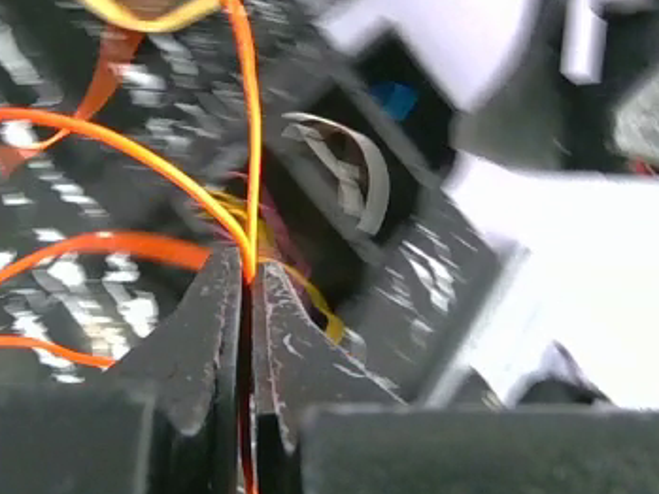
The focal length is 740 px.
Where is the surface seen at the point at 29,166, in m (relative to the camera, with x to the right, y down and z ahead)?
(-0.218, -0.058, 0.514)

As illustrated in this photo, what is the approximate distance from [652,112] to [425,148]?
20.40 inches

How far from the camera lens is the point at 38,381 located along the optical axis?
46.9 cm

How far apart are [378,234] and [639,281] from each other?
0.336m

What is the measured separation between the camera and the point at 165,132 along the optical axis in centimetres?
60.5

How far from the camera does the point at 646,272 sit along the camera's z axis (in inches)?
33.44

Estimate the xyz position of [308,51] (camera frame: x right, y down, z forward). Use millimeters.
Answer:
(-22, -206, 763)

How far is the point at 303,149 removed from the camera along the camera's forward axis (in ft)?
2.263

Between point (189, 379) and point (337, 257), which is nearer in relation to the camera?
point (189, 379)

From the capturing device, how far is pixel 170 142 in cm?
60.5

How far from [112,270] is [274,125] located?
8.38 inches

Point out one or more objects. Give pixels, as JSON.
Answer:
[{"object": "yellow strand", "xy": [118, 12]}, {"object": "orange cable", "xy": [250, 78]}]

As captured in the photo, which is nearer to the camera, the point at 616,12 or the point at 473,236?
the point at 616,12

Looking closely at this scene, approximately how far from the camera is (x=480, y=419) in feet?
0.141

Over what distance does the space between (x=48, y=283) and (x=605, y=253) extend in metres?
0.621

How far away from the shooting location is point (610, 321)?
907 millimetres

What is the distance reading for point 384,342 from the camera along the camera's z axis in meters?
0.689

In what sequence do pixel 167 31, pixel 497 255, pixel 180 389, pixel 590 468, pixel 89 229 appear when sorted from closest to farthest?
pixel 590 468, pixel 180 389, pixel 89 229, pixel 167 31, pixel 497 255
